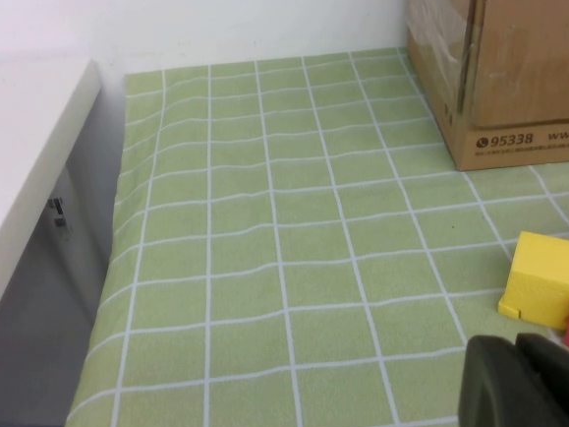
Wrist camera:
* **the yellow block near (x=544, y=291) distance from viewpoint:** 32.2 cm
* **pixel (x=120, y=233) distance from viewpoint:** 44.2 cm
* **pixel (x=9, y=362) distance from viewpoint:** 64.9 cm
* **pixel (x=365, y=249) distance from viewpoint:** 39.4 cm
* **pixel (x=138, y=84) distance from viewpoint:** 60.9 cm
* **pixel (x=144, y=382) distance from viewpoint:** 32.5 cm
